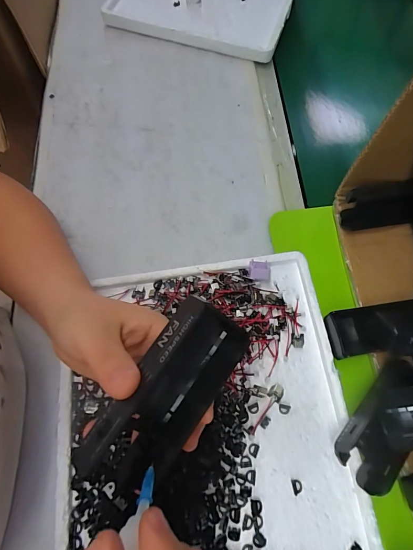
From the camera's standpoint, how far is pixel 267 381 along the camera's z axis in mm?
308

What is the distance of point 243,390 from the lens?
0.300 meters

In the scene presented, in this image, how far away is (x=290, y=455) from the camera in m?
0.289

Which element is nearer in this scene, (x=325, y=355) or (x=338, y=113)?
(x=325, y=355)

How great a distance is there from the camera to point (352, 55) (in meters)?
1.191

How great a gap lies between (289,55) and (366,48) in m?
0.377

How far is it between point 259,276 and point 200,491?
0.193 metres

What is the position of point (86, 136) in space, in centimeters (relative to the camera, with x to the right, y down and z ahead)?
(-15.7, -18.4, 42.8)

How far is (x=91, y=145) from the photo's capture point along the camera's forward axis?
0.421 m

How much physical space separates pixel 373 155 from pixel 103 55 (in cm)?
42.0

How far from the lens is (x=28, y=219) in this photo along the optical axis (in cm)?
32.1

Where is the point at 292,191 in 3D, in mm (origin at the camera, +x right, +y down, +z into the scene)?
(112, -108, 404)

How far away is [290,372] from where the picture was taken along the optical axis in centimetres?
31.0

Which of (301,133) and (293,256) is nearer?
(293,256)

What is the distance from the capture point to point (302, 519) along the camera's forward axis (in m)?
0.274

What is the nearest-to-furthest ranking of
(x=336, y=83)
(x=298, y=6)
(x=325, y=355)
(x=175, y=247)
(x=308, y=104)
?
1. (x=325, y=355)
2. (x=175, y=247)
3. (x=298, y=6)
4. (x=336, y=83)
5. (x=308, y=104)

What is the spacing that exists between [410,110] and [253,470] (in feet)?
1.099

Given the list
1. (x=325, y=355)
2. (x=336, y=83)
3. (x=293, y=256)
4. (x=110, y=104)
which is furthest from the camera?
(x=336, y=83)

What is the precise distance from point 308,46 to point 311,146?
1.753 ft

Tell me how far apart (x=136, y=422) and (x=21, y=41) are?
1.679 ft

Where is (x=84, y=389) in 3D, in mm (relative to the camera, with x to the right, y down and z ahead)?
(-112, 105, 314)

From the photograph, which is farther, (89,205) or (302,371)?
(89,205)

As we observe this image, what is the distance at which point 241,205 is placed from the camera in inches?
15.63
